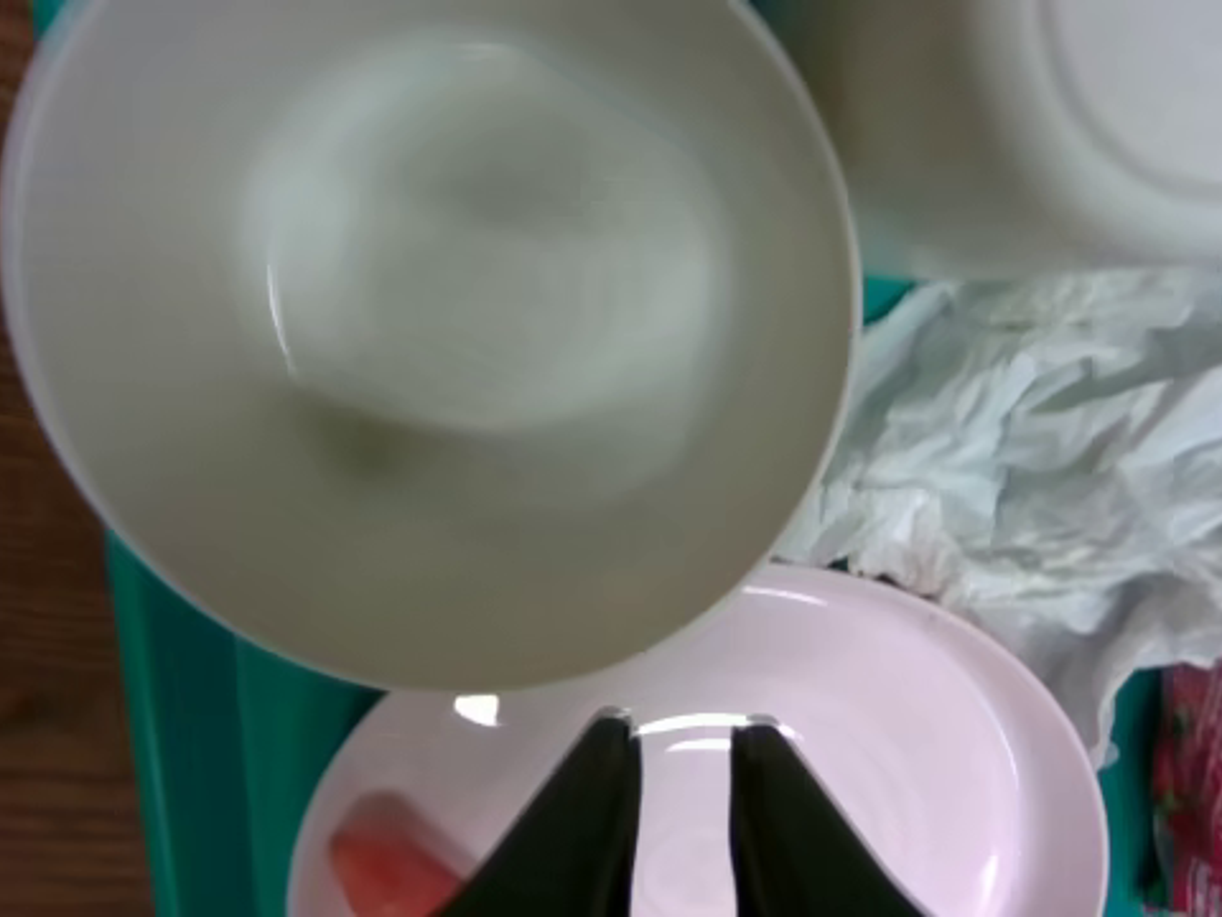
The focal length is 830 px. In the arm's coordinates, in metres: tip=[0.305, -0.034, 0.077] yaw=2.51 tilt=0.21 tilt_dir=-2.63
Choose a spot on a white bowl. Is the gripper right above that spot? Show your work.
White bowl: pixel (434, 276)
Spot straight below the gripper: (658, 586)
Offset right in the image: about -0.040 m
Offset up in the image: about 0.050 m
Image right, in the arm's axes = (cos(yaw), sin(yaw)) = (cos(2.51), sin(2.51)) = (-0.807, 0.590)
Image up, in the arm's axes = (-sin(yaw), cos(yaw)) = (-0.590, -0.807)
Move = offset right * image right + offset up * image up = -0.040 * (-0.807, 0.590) + 0.050 * (-0.590, -0.807) = (0.003, -0.064) m
New position = tip + move = (0.305, -0.034) + (0.003, -0.064) = (0.308, -0.098) m
Length of the move = sqrt(0.003^2 + (-0.064)^2) = 0.064 m
Lined up (within 0.02 m)? 0.064 >= 0.02, so no
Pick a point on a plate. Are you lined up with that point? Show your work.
Plate: pixel (935, 739)
Spot straight below the gripper: (658, 586)
Offset right in the image: about 0.068 m
Offset up in the image: about -0.058 m
Image right, in the arm's axes = (cos(yaw), sin(yaw)) = (cos(2.51), sin(2.51)) = (-0.807, 0.590)
Image up, in the arm's axes = (-sin(yaw), cos(yaw)) = (-0.590, -0.807)
Move = offset right * image right + offset up * image up = 0.068 * (-0.807, 0.590) + (-0.058) * (-0.590, -0.807) = (-0.021, 0.087) m
New position = tip + move = (0.305, -0.034) + (-0.021, 0.087) = (0.284, 0.053) m
Length of the move = sqrt((-0.021)^2 + 0.087^2) = 0.089 m
Lined up (within 0.02 m)? 0.089 >= 0.02, so no
